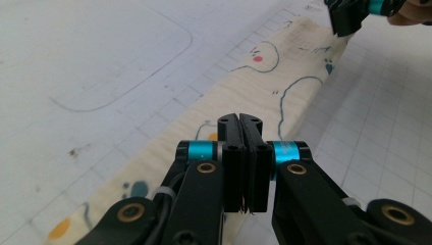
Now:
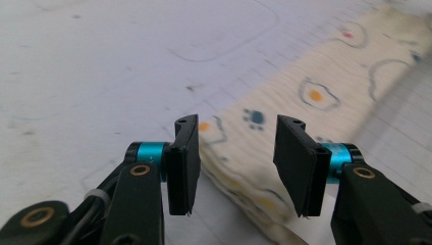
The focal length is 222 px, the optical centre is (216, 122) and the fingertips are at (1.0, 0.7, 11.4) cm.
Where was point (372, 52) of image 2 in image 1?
[284, 74]
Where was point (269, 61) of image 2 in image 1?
[177, 99]
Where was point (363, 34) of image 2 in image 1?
[275, 53]
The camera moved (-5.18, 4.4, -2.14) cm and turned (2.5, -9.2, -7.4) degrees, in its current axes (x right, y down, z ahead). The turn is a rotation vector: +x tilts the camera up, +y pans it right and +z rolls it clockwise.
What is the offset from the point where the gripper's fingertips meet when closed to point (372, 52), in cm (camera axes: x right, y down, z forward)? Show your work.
Same point in image 1: (284, 74)
Lens distortion: small
Corrected for the turn = (284, 74) rotated by (-2.5, 9.2, 7.4) degrees = (330, 93)
Shift in x = 330 - 372 = -42 px
Pixels from centre = 330 - 216 = 114 px
Depth = (focal length * move right - pixels from centre * move ahead) / shift = (222 * (-5.18) - 114 * (-2.14)) / (-42) = (-1149.96 - (-243.96)) / (-42) = -906 / (-42) = 21.6 cm
Right of the camera ~ 15.4 cm
Down from the camera ~ -6.9 cm
From the fingertips = (right, down, depth) - fingertips = (15.4, -6.9, 21.6) - (1.0, 0.7, 11.4) = (14.4, -7.6, 10.2) cm
Between the fingers? no
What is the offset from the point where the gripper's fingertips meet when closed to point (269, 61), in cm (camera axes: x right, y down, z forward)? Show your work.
Same point in image 1: (177, 99)
Lens distortion: small
Corrected for the turn = (177, 99) rotated by (-2.5, 9.2, 7.4) degrees = (216, 107)
Shift in x = 216 - 269 = -53 px
Pixels from centre = 216 - 216 = 0 px
Depth = (focal length * move right - pixels from centre * move ahead) / shift = (222 * (-5.18) - 0 * (-2.14)) / (-53) = (-1149.96 - 0) / (-53) = -1149.96 / (-53) = 21.7 cm
Right of the camera = (x - centre x) * depth / focal length = (269 - 216) * 21.7 / 222 = 5.2 cm
Down from the camera = (y - centre y) * depth / focal length = (61 - 122) * 21.7 / 222 = -6.0 cm
From the fingertips = (right, down, depth) - fingertips = (5.2, -6.0, 21.7) - (1.0, 0.7, 11.4) = (4.2, -6.7, 10.3) cm
Between the fingers? no
